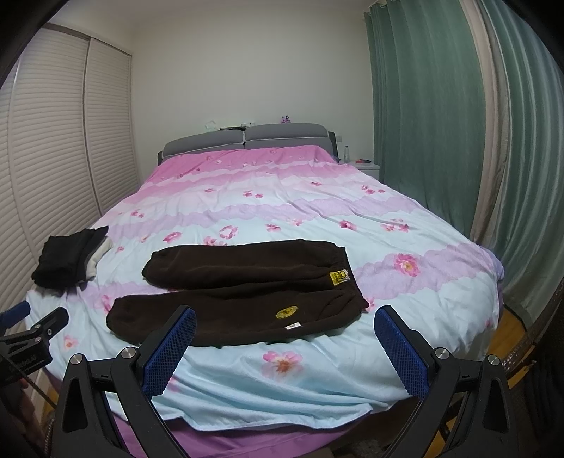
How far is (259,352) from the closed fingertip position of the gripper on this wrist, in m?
0.211

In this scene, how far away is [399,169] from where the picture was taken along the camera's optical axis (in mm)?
1895

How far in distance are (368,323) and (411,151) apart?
1946 mm

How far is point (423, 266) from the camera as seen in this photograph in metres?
0.507

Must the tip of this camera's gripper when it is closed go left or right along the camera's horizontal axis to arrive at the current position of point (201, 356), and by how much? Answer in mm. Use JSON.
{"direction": "left", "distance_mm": 135}

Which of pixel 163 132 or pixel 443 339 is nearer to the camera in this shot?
pixel 443 339

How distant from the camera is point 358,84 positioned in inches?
78.81

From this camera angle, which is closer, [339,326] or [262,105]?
[339,326]

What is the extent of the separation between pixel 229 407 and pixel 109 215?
1.249m

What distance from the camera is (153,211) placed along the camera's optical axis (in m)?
0.889

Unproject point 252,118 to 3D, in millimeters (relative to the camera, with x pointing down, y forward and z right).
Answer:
(-1398, 2160, -367)

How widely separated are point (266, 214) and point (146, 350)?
0.736m

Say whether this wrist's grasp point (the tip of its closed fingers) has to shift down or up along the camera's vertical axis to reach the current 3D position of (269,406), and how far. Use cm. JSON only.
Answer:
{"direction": "down", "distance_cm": 18.8}

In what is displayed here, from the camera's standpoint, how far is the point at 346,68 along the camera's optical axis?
1904 millimetres

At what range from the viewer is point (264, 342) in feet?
1.091

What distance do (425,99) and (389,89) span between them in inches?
22.08

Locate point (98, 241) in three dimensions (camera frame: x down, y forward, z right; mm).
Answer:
(-2, 594, -702)

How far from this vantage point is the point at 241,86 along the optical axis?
6.444 feet

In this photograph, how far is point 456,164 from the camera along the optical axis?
3.945 feet

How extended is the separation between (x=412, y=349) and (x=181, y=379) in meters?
0.321

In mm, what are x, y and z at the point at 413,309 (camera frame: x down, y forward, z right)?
(148, 406, 285)

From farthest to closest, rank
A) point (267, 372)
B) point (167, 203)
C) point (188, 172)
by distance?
point (188, 172) > point (167, 203) > point (267, 372)

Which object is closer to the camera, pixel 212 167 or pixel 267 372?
pixel 267 372

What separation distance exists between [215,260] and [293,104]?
229.2 cm

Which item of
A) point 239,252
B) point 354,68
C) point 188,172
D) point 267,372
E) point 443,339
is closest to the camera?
point 267,372

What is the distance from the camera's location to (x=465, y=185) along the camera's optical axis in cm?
116.6

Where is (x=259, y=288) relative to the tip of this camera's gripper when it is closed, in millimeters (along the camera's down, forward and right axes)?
(64, 342, -57)
